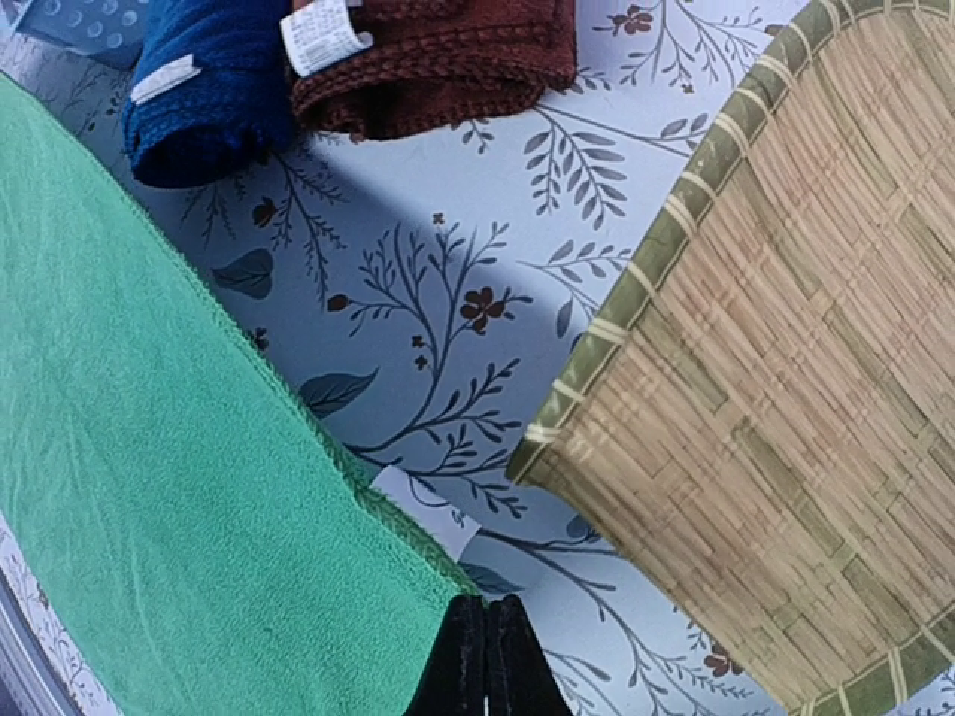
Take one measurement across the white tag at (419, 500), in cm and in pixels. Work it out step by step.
Real size ≈ 3.6 cm
Edges: (383, 468), (467, 543)
Size in pixels = √((467 - 383)² + (543 - 468)²) = 113 px
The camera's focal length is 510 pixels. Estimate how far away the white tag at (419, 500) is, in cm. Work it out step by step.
Distance = focal length · real size / size in pixels = 510 · 3.6 / 113 = 16.2 cm
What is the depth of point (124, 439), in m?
0.194
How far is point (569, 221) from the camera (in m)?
0.149
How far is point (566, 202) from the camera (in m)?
0.149
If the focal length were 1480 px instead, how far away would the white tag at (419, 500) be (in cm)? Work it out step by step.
Distance = focal length · real size / size in pixels = 1480 · 3.6 / 113 = 47.2 cm
